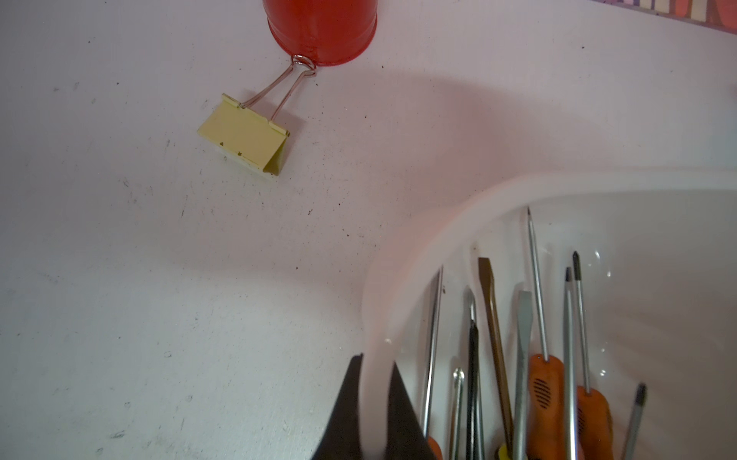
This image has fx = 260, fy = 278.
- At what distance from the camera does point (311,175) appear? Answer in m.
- 0.192 m
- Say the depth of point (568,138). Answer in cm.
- 21.4 cm
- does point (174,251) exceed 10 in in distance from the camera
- no
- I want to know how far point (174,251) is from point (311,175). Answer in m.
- 0.105 m
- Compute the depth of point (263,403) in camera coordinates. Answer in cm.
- 16.3 cm
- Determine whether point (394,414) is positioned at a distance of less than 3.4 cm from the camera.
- no
